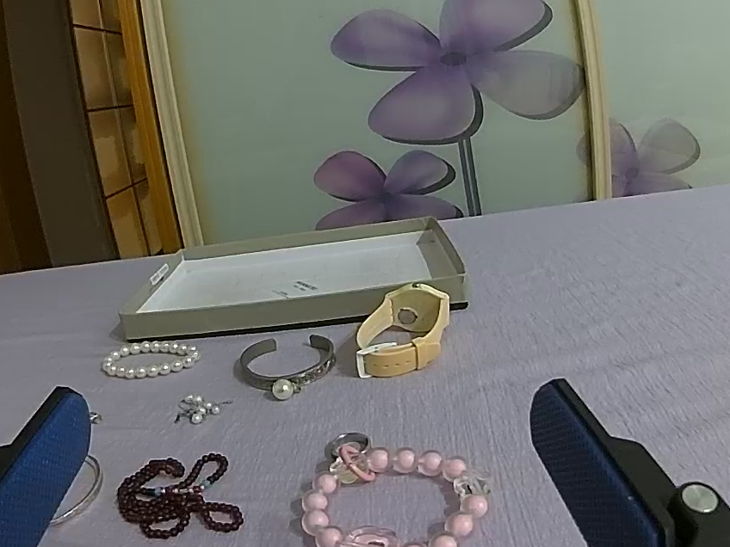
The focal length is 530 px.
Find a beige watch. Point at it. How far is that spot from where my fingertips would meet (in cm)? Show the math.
Where the fingertips would meet: at (315, 382), depth ≈ 12.9 cm
Beige watch: at (420, 308), depth ≈ 37.6 cm
Forward = object depth − fingertip depth = 37.6 − 12.9 = 24.7 cm
Right of the fingertips ≈ 7.8 cm
Down from the fingertips ≈ 1.6 cm
Straight-line distance = √(forward² + right² + down²) = √(24.7² + 7.8² + 1.6²) = 26.0 cm
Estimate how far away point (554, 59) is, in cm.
89.2
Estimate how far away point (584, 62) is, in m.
0.89
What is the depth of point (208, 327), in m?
0.43
